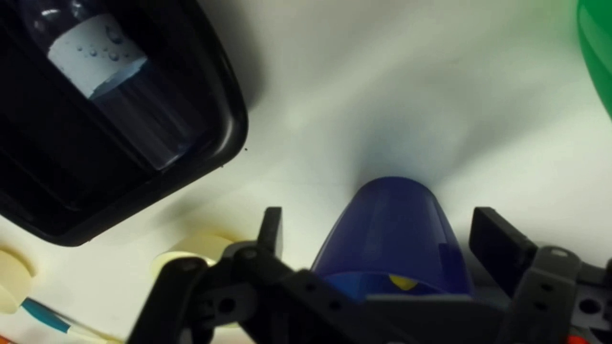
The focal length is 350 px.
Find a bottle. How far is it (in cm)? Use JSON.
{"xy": [96, 56], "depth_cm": 16.0}
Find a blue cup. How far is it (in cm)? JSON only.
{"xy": [389, 253], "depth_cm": 14.0}
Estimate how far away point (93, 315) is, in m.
0.413
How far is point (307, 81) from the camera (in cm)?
17.9
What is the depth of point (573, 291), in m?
0.088
